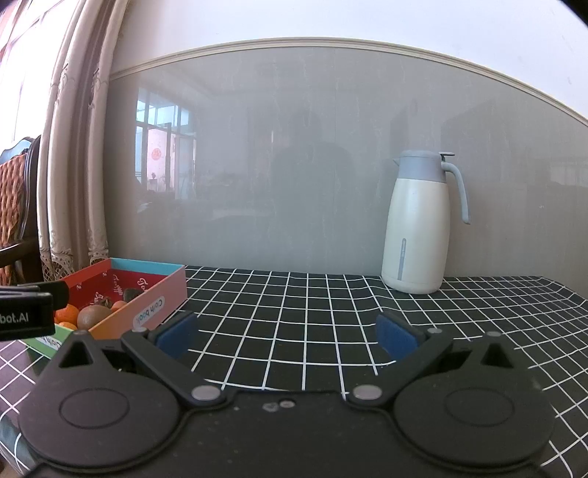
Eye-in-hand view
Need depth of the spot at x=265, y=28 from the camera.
Somewhere near 51.3 cm.
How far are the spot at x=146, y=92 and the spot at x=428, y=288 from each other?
That's roughly 80.8 cm.
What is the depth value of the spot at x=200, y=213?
The camera is 60.9 cm from the spot at x=200, y=213.
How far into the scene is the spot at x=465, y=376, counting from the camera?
Maybe 5.6 cm.
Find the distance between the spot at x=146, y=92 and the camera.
About 56.1 cm.
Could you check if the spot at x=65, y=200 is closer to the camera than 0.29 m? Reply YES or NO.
NO.
